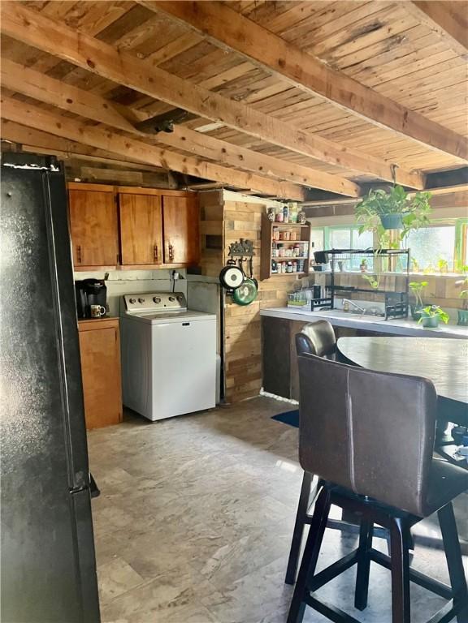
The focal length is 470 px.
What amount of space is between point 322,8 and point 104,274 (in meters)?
3.28

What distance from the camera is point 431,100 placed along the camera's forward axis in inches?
104

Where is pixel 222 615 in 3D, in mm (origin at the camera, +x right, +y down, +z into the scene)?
(-50, 1294, 2018)

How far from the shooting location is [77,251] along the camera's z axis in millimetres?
4059

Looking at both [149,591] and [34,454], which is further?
[149,591]

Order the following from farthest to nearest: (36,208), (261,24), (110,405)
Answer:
(110,405), (261,24), (36,208)

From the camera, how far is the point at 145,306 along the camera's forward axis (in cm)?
468

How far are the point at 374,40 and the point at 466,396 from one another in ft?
5.06

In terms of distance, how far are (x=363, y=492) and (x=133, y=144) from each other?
3.15 metres

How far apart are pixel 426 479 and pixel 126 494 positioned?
83.7 inches

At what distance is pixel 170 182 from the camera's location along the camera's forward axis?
4.82m

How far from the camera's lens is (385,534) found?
2.09 metres

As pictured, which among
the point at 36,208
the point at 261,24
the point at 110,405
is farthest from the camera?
the point at 110,405

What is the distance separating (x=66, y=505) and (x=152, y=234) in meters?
3.46

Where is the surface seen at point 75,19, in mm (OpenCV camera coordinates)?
(-729, -1344, 2176)

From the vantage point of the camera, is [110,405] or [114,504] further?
[110,405]

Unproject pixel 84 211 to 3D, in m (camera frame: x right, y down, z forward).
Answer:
(-1.28, -0.86, 4.06)

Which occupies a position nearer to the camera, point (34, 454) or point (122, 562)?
point (34, 454)

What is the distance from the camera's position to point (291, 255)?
197 inches

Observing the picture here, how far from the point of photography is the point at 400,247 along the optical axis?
4434 millimetres

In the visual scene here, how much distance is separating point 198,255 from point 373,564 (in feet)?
10.6

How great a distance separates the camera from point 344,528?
211cm

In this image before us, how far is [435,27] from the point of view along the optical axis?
173cm
